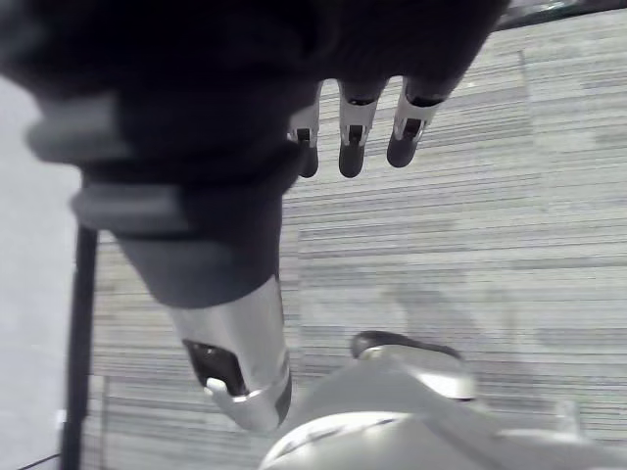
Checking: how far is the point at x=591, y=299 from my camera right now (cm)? 46.2
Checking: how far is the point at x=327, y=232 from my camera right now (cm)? 63.3
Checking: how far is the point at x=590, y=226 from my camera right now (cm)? 47.8
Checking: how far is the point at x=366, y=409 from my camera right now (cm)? 17.5
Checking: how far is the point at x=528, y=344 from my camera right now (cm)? 48.1
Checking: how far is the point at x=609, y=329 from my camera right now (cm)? 44.7
